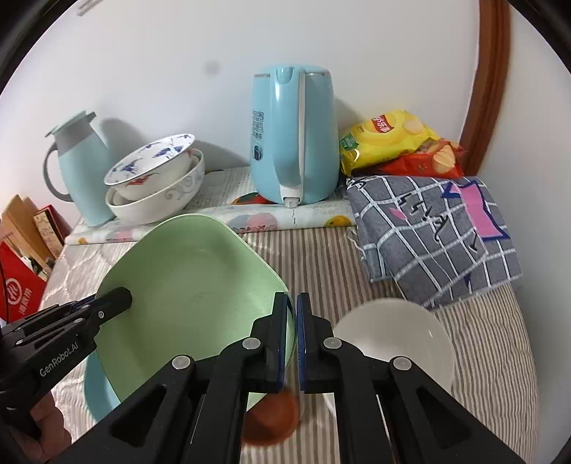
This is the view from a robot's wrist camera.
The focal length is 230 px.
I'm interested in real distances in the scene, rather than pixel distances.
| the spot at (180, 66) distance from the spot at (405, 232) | 450 mm |
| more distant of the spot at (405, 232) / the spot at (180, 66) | The spot at (180, 66) |
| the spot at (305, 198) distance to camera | 326 mm |
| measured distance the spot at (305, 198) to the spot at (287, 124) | 134 mm |
